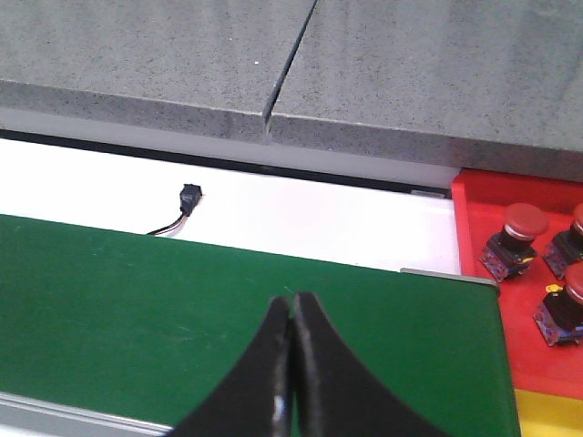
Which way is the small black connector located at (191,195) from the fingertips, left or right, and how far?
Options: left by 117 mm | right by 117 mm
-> left by 117 mm
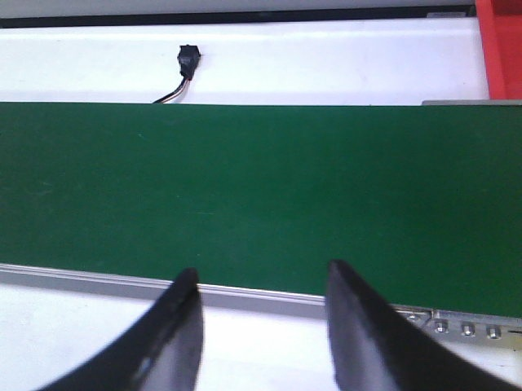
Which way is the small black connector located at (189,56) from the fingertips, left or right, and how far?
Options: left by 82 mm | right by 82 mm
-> left by 82 mm
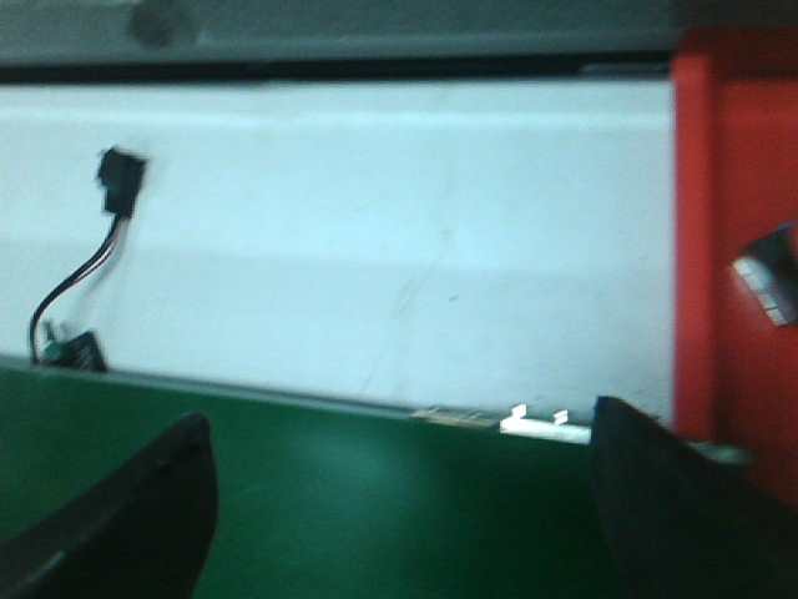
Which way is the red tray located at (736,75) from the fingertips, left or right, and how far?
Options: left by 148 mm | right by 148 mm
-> right by 148 mm
